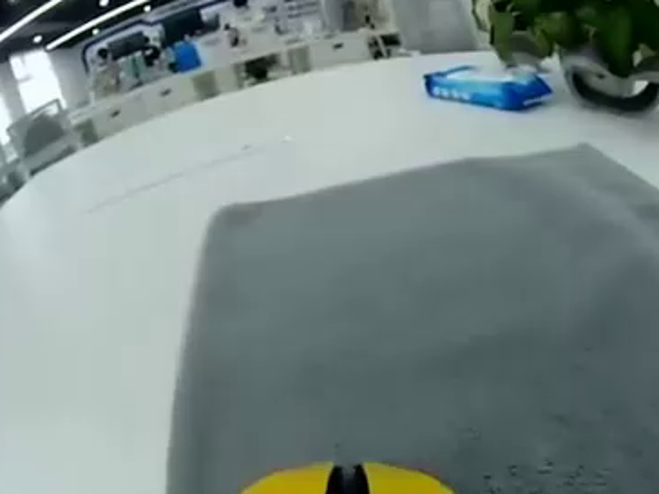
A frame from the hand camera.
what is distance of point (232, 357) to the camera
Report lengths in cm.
17.5
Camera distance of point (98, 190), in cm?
50.4
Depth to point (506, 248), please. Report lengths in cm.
20.6
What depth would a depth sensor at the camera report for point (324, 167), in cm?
36.2
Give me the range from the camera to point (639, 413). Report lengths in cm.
10.4
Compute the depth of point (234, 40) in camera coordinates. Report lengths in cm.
274.7
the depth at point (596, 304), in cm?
15.6
